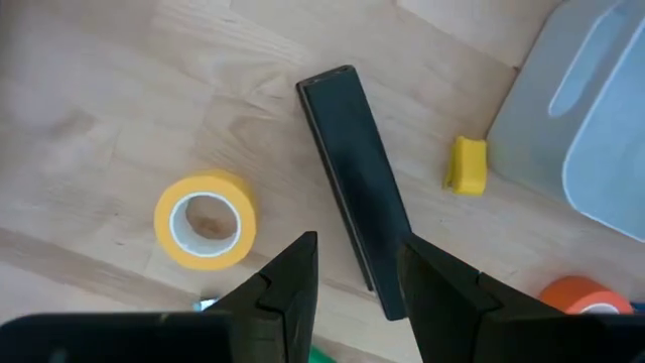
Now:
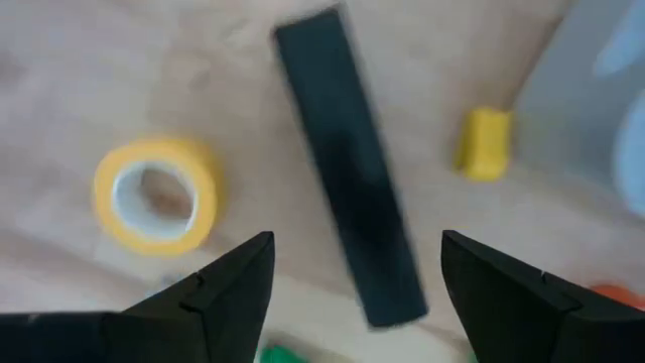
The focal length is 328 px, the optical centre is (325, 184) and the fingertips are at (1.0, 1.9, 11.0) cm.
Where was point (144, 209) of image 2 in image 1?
[193, 230]
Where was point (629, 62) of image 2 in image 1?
[569, 108]
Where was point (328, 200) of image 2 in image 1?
[345, 214]
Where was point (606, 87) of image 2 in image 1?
[554, 127]
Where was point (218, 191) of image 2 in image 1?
[255, 212]
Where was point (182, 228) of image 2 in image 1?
[228, 245]
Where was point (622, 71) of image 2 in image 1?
[566, 115]
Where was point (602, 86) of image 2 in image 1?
[552, 125]
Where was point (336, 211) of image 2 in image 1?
[355, 224]
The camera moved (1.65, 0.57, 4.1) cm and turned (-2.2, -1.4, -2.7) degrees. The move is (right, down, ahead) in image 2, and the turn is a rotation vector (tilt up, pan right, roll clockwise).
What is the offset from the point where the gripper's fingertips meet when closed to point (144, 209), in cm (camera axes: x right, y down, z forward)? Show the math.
Same point in image 1: (193, 230)
Lens distortion: small
With the camera's turn undone = (193, 230) rotated by (2.2, 1.4, 2.7) degrees = (201, 211)
Disparity in x = 201 - 144 = 57 px
Pixels from centre = 201 - 325 = -124 px
Depth = (focal length * move right - pixels from centre * move ahead) / disparity = (328 * 1.65 - (-124) * 4.1) / 57 = (541.2 - (-508.4)) / 57 = 1049.6 / 57 = 18.4 cm
Right of the camera = (x - centre x) * depth / focal length = (144 - 325) * 18.4 / 328 = -10.2 cm
Down from the camera = (y - centre y) * depth / focal length = (209 - 184) * 18.4 / 328 = 1.4 cm
Offset = (right, down, depth) - fingertips = (-10.2, 1.4, 18.4) - (1.0, 1.9, 11.0) = (-11.2, -0.5, 7.4) cm
Between the fingers? no
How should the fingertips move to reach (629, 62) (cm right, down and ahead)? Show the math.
Same point in image 1: (569, 108)
Lens distortion: small
With the camera's turn undone = (569, 108) rotated by (2.2, 1.4, 2.7) degrees = (588, 105)
Disparity in y = 105 - 62 = 43 px
Pixels from centre = 105 - 184 = -79 px
Depth = (focal length * move down - pixels from centre * move ahead) / disparity = (328 * 0.57 - (-79) * 4.1) / 43 = (186.96 - (-323.9)) / 43 = 510.86 / 43 = 11.9 cm
Right of the camera ~ 11.2 cm
Down from the camera ~ -4.5 cm
Offset = (right, down, depth) - fingertips = (11.2, -4.5, 11.9) - (1.0, 1.9, 11.0) = (10.2, -6.4, 0.9) cm
Between the fingers? no
